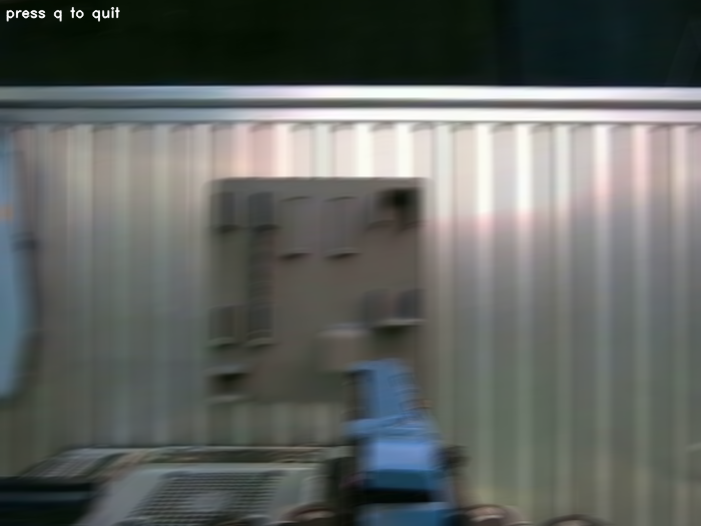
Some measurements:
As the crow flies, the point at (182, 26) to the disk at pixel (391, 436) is 57.4 in.
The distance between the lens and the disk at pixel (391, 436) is 5.0 in.
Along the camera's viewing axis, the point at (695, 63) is 51.8 in out.
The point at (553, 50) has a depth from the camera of 51.6 in.
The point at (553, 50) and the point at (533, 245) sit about 42.5 in from each other.
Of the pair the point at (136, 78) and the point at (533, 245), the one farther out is the point at (136, 78).
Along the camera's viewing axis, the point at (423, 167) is 18.8 in out.
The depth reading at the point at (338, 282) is 18.1 in.
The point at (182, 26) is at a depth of 52.1 in.
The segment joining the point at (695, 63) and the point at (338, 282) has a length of 55.5 in.
